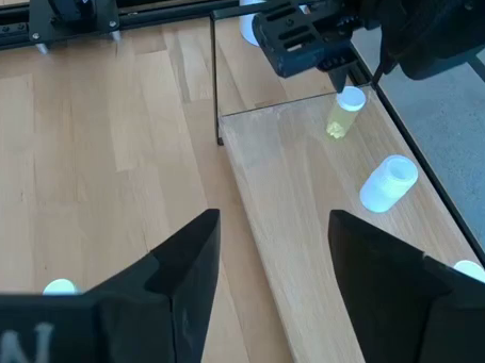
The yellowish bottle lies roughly 26.2 cm from the fingertips.
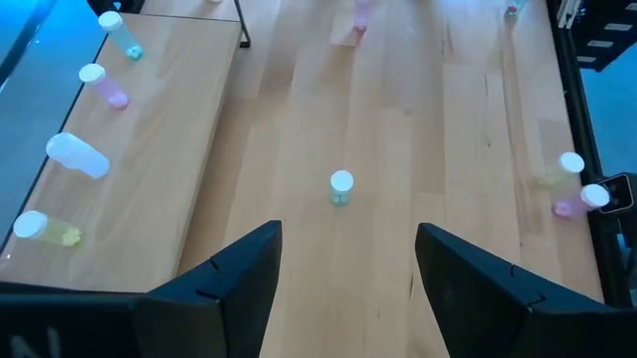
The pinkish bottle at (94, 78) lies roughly 41.5 cm from the fingertips.
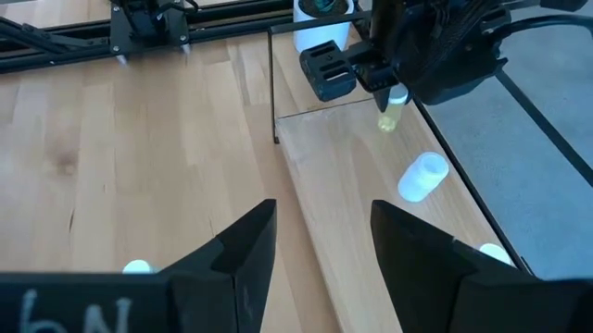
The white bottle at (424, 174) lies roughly 22.7 cm from the fingertips.
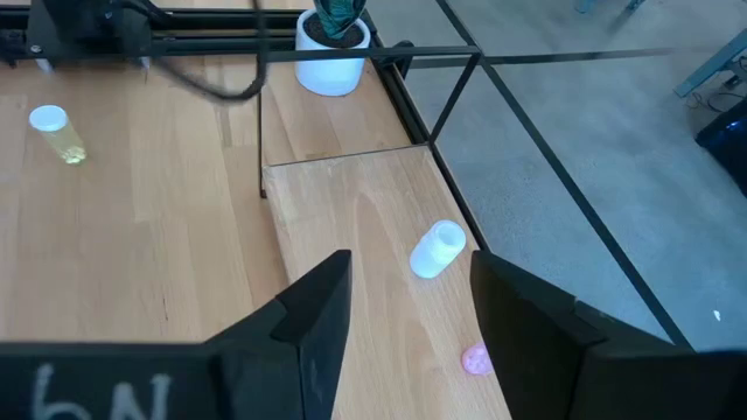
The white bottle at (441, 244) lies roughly 21.8 cm from the fingertips.
